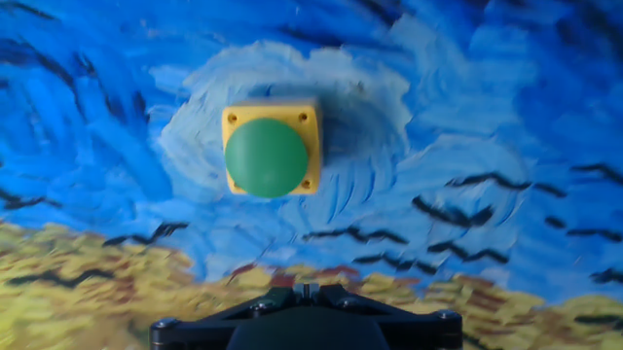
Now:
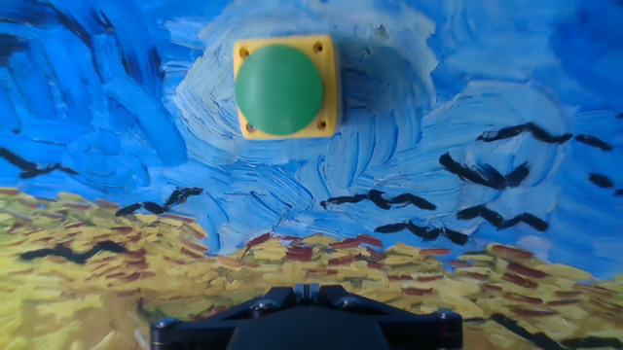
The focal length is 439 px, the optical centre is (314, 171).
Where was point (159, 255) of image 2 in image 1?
[147, 281]
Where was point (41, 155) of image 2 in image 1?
[24, 188]
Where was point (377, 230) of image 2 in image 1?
[354, 262]
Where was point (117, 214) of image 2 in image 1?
[104, 244]
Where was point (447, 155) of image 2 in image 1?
[418, 197]
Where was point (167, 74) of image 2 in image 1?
[152, 117]
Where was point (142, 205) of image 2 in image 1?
[129, 237]
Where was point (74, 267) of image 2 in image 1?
[63, 292]
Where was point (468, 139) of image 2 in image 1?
[438, 184]
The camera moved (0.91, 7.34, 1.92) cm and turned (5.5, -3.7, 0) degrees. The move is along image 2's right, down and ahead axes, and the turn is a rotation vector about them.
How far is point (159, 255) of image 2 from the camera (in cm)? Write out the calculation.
In image 1: (147, 281)
Lens distortion: small
Without the rotation = (147, 281) rotated by (-5.5, 3.7, 0) degrees = (174, 324)
Shift in y = 324 - 255 = 69 px
Pixels from centre = 324 - 171 = 153 px
Depth = (focal length × move down - pixels from centre × move ahead) / shift = (439 × 7.34 - 153 × 1.92) / 69 = (3222.26 - 293.76) / 69 = 2928.5 / 69 = 42.4 cm
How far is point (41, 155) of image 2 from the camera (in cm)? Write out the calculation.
In image 1: (24, 188)
Lens distortion: small
Without the rotation = (24, 188) rotated by (-5.5, 3.7, 0) degrees = (61, 229)
Shift in y = 229 - 155 = 74 px
Pixels from centre = 229 - 171 = 58 px
Depth = (focal length × move down - pixels from centre × move ahead) / shift = (439 × 7.34 - 58 × 1.92) / 74 = (3222.26 - 111.36) / 74 = 3110.9 / 74 = 42.0 cm
